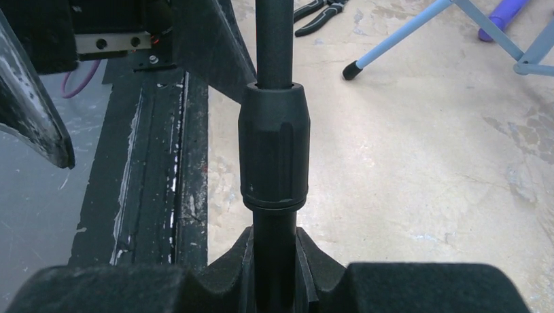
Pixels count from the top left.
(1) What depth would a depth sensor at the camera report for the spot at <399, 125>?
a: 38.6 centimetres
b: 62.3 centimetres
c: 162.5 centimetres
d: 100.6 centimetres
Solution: a: 38.6 centimetres
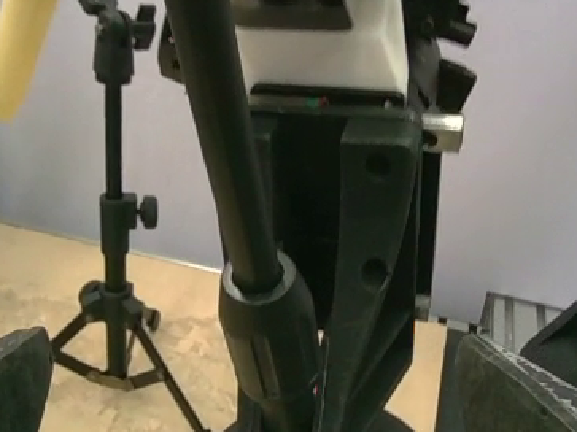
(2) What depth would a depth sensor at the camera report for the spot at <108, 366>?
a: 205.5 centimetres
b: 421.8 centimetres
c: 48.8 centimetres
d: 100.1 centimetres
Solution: c: 48.8 centimetres
